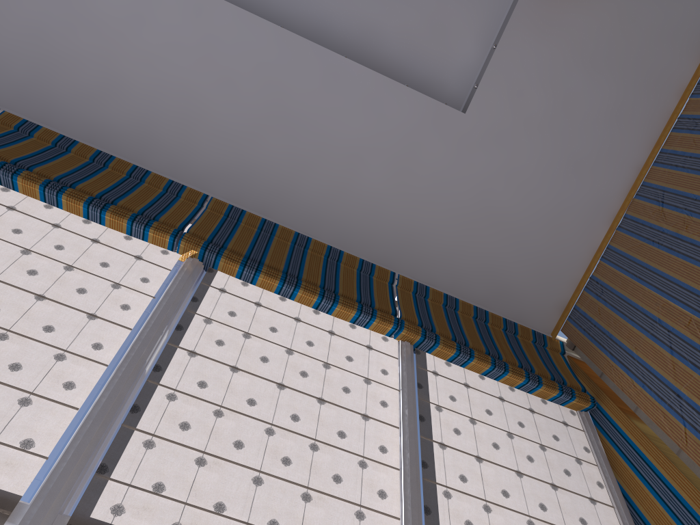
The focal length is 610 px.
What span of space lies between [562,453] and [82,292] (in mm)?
3039

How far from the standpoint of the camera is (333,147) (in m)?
4.55

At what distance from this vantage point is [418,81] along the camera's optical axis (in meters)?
4.67

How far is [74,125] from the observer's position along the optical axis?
4.39 metres

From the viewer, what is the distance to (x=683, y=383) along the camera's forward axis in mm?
3471

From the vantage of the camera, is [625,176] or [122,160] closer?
[122,160]

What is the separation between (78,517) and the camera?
2.25 metres

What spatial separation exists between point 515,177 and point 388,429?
232 centimetres

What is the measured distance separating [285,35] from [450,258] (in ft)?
6.82

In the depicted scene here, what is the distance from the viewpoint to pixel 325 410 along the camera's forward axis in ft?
10.8

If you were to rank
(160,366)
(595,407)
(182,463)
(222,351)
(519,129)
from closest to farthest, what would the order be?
1. (182,463)
2. (160,366)
3. (222,351)
4. (595,407)
5. (519,129)

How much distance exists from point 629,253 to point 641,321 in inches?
25.4

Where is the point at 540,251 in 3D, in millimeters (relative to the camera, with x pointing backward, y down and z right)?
(-4864, -137, 1422)

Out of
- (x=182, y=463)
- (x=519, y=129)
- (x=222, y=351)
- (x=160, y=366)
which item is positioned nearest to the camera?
(x=182, y=463)

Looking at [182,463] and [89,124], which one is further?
[89,124]

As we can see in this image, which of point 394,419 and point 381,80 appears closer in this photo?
point 394,419

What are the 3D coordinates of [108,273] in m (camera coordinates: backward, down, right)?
(-3.45, 0.03, -1.45)

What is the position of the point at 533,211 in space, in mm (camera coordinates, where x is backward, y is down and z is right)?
(-4772, -452, 1341)

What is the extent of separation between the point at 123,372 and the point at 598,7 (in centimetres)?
401

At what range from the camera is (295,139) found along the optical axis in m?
4.51

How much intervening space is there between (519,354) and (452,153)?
160 cm

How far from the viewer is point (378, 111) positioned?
4.50 meters

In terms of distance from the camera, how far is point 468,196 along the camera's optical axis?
4.71 m
